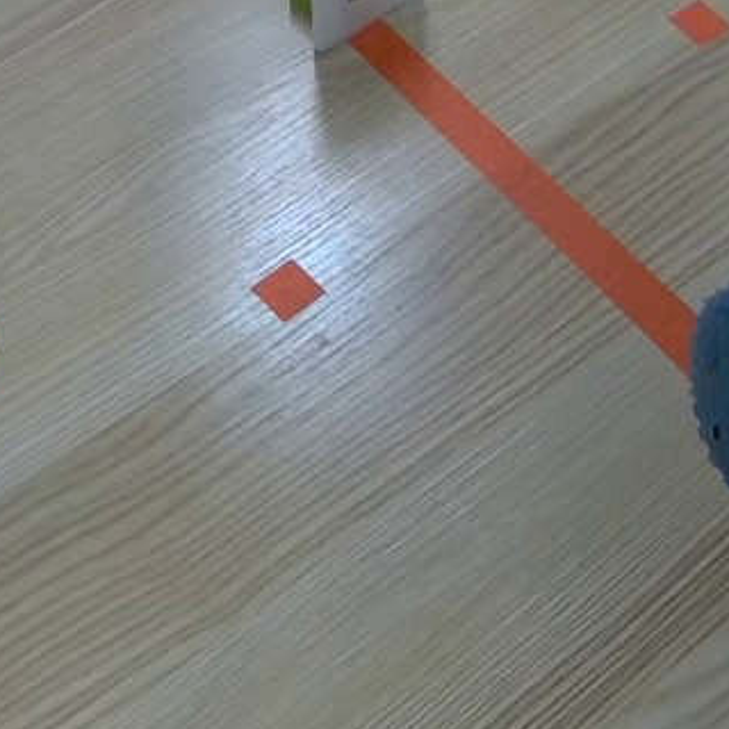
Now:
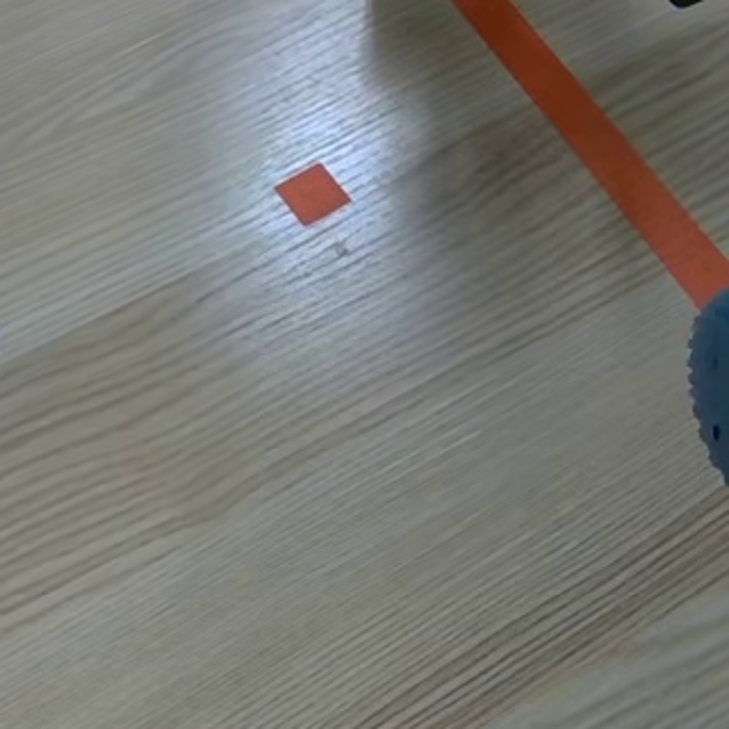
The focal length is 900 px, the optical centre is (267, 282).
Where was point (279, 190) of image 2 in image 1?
[255, 290]
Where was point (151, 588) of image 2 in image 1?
[176, 697]
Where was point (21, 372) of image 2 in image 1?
[29, 495]
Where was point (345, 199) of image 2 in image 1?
[319, 291]
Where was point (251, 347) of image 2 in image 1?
[247, 445]
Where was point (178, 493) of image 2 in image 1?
[192, 598]
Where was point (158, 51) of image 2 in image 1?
[126, 169]
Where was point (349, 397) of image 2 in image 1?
[346, 483]
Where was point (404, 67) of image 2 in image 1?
[360, 158]
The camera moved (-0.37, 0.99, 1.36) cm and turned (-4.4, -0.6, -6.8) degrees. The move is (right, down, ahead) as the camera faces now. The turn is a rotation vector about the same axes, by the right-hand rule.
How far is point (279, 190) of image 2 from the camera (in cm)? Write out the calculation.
Same point in image 1: (255, 290)
Lens distortion: small
Corrected for the turn = (255, 290) rotated by (4.4, 0.6, 6.8) degrees = (268, 220)
Parallax in y = 220 - 190 = 30 px
Pixels from centre = 220 - 282 = -62 px
Depth = (focal length · move down - pixels from centre · move ahead) / parallax = (900 · 0.99 - (-62) · 1.36) / 30 = (891 - (-84.32)) / 30 = 975.32 / 30 = 32.5 cm
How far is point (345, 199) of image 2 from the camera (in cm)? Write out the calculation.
Same point in image 1: (319, 291)
Lens distortion: small
Corrected for the turn = (319, 291) rotated by (4.4, 0.6, 6.8) degrees = (331, 229)
Parallax in y = 229 - 199 = 30 px
Pixels from centre = 229 - 282 = -53 px
Depth = (focal length · move down - pixels from centre · move ahead) / parallax = (900 · 0.99 - (-53) · 1.36) / 30 = (891 - (-72.08)) / 30 = 963.08 / 30 = 32.1 cm
